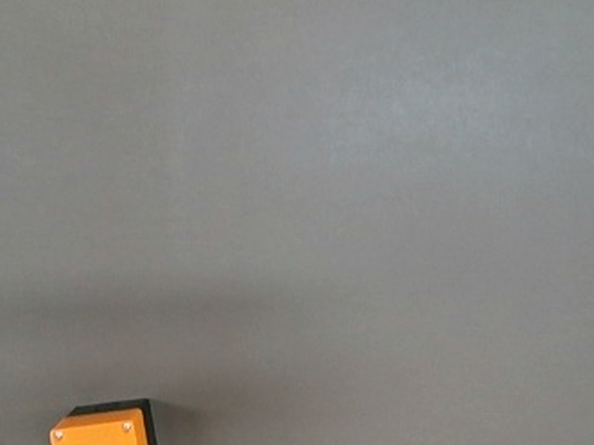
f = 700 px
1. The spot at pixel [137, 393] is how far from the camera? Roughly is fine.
about 0.63 m
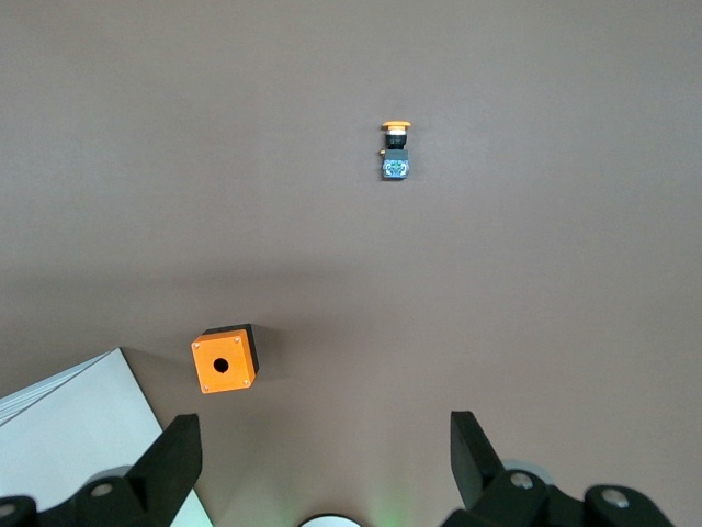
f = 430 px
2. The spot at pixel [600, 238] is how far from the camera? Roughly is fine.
about 0.64 m
